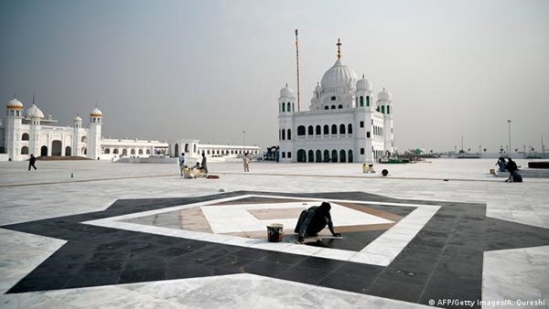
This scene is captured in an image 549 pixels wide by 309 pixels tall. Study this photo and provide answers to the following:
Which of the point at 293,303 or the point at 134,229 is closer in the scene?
the point at 293,303

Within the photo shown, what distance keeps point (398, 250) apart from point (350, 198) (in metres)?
6.10

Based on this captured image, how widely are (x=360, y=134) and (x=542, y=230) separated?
52.1 metres

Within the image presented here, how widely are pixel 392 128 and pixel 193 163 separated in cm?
4521

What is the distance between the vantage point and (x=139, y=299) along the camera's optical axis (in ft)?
11.1

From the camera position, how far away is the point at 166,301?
3.35 m

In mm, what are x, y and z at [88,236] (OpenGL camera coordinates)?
(-3641, -1601, -6117)

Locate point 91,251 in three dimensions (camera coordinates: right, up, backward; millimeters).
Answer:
(-3001, -1594, -5117)

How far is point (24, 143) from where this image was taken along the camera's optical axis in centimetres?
7056

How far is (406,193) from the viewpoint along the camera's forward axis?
12586 millimetres

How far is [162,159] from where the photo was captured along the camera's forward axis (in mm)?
56844

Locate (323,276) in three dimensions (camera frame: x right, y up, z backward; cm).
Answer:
(62, -156, -399)

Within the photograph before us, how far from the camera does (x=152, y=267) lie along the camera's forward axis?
438cm

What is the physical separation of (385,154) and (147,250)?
66.5 m

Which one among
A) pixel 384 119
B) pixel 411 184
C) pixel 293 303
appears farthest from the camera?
pixel 384 119

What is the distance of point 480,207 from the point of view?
30.1 ft

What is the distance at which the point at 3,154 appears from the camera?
64.7 metres

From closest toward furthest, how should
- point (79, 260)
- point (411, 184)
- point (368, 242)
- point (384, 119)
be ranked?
1. point (79, 260)
2. point (368, 242)
3. point (411, 184)
4. point (384, 119)

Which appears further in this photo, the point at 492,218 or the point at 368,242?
the point at 492,218

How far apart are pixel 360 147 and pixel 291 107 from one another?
54.9ft

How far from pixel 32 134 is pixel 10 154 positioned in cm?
585

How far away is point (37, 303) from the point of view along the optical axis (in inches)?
129

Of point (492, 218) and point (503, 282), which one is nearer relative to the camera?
point (503, 282)
